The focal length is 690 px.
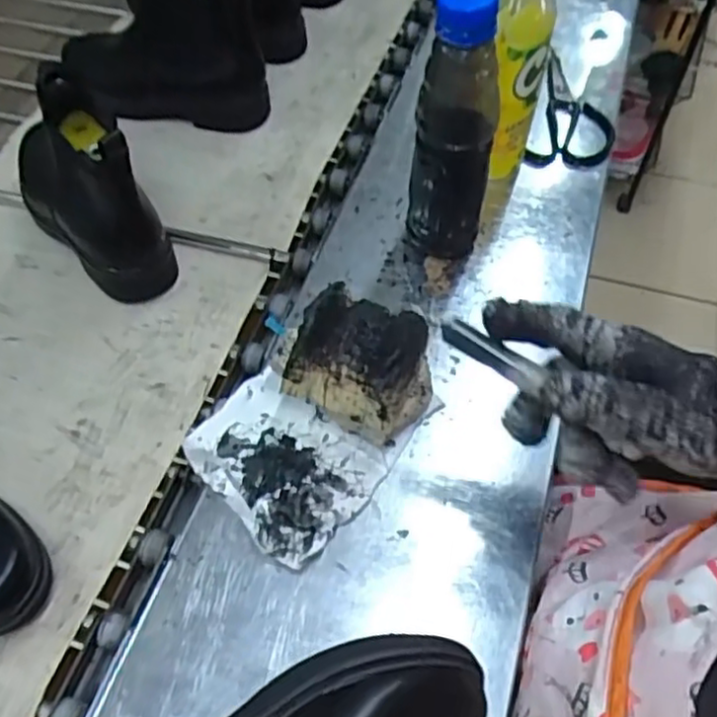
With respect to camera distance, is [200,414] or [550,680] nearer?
[550,680]

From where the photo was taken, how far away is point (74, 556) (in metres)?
0.488

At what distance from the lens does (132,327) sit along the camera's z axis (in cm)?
59.9

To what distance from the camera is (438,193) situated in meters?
0.541

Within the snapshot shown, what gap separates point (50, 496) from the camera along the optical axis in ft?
1.680

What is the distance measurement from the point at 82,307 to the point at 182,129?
9.87 inches

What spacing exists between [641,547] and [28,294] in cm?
53.9

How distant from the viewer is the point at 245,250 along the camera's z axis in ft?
2.159

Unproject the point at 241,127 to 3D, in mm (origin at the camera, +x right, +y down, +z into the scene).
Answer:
(-126, -249, 749)

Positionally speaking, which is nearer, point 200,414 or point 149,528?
point 149,528

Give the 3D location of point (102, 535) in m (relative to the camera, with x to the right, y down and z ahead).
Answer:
(-0.183, 0.127, 0.497)

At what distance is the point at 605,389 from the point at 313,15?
0.676 meters

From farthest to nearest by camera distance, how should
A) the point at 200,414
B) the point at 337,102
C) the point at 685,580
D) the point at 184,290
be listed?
the point at 337,102
the point at 184,290
the point at 200,414
the point at 685,580

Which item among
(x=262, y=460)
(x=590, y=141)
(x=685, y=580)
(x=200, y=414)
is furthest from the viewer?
(x=590, y=141)

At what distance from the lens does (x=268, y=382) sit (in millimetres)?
527

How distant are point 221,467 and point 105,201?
0.742 feet

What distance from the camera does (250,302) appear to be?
0.615 metres

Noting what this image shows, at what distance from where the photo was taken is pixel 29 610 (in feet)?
1.491

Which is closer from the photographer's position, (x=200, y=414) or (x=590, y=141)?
(x=200, y=414)

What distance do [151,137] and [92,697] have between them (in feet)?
1.770

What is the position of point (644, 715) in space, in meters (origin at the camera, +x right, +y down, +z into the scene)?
(0.124, 0.155, 0.302)

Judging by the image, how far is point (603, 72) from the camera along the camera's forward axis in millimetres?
1405
